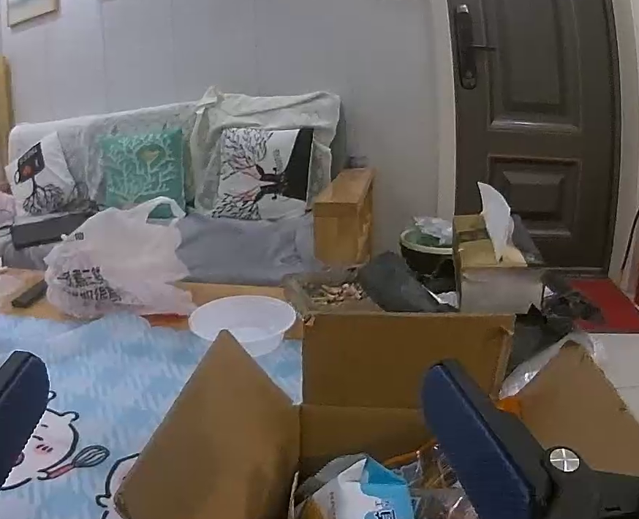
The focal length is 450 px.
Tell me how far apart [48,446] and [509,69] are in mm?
2167

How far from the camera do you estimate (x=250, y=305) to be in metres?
0.645

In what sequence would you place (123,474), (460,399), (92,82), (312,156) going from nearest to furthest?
(460,399), (123,474), (312,156), (92,82)

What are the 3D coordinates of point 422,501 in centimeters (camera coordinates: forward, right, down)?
(21.9, 6.2, 13.2)

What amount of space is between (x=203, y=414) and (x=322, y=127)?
5.274 ft

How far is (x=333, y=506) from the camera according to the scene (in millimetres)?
193

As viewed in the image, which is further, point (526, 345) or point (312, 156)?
point (312, 156)

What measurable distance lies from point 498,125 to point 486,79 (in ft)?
0.718

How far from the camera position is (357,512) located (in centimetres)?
18.2

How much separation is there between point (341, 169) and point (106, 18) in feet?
4.573

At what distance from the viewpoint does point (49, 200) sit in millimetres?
1867

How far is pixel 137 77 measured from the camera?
1.885 metres

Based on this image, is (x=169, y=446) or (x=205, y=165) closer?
(x=169, y=446)

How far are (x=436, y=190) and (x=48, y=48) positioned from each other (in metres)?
2.105

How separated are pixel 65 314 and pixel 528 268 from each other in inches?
27.16

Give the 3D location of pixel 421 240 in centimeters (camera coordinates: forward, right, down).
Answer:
(157.7, 36.5, -6.5)

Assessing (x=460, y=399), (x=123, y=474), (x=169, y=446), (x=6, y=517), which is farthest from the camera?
(x=123, y=474)

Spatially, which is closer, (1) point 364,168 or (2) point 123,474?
(2) point 123,474

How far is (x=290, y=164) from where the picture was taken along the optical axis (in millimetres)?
1688

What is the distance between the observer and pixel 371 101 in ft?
5.866

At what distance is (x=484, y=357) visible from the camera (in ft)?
0.865

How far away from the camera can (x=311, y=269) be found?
1.232 meters

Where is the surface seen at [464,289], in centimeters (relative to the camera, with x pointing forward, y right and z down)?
(47.6, 16.0, 3.3)
